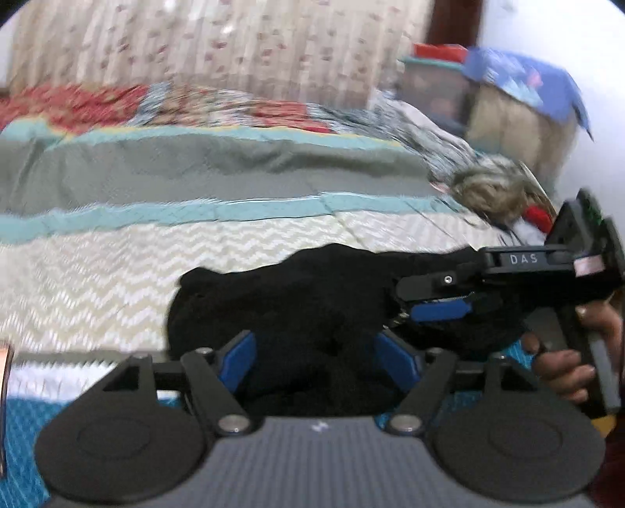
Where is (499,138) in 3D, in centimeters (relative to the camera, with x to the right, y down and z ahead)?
(65.4, -46.9, 83.2)

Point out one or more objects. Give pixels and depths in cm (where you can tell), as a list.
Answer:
- quilted bedspread (156, 250): 36.4 cm
- black pants (313, 297)

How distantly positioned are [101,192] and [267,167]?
0.394 meters

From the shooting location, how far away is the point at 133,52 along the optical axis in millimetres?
783

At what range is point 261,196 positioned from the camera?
1.917 feet

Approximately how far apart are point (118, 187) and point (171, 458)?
625 mm

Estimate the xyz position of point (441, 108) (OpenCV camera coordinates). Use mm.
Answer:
(566, -744, 1122)

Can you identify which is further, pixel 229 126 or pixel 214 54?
pixel 214 54

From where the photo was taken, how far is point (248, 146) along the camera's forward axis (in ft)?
2.120

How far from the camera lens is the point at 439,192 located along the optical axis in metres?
0.819

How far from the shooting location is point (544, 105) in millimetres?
638

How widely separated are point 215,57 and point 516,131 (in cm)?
126.6

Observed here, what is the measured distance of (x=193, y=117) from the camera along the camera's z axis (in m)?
0.769

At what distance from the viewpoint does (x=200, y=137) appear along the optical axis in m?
0.599

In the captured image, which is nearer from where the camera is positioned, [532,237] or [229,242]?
[229,242]

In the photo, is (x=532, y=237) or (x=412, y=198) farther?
(x=412, y=198)

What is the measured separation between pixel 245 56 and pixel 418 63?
86.7cm

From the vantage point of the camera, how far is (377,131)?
3.484ft
